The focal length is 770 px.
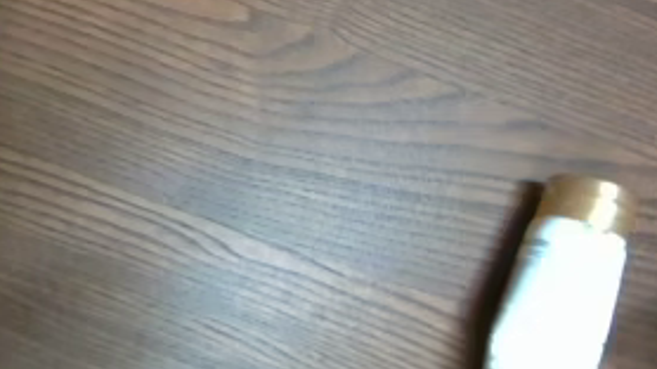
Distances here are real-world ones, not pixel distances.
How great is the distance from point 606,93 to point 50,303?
0.348 meters

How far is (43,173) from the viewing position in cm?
40.6

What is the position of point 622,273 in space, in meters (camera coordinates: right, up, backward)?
(0.168, -0.053, -0.493)

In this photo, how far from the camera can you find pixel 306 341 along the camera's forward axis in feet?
1.436

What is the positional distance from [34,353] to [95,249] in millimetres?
67

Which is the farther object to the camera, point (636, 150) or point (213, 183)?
point (636, 150)

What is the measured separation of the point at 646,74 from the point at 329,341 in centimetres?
24.9

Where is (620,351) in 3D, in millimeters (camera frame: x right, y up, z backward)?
(167, -99, -488)

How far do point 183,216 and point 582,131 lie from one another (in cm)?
24.2

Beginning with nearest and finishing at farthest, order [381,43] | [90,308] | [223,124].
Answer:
[90,308]
[223,124]
[381,43]

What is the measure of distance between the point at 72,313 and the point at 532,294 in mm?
252

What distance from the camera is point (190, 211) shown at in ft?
1.398

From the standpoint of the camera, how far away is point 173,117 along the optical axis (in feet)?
1.406

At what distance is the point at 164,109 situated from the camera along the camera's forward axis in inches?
16.83

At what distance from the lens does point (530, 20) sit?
49.2 cm

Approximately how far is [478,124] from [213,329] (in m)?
0.195

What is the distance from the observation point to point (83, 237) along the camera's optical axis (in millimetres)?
409

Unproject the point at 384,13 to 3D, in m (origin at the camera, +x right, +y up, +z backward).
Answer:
(0.029, 0.099, -0.468)

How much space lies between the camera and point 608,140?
0.498m

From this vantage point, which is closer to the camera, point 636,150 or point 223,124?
point 223,124

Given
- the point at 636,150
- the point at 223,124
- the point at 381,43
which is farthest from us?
the point at 636,150

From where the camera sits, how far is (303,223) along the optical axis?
1.455ft

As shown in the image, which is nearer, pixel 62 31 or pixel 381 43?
pixel 62 31
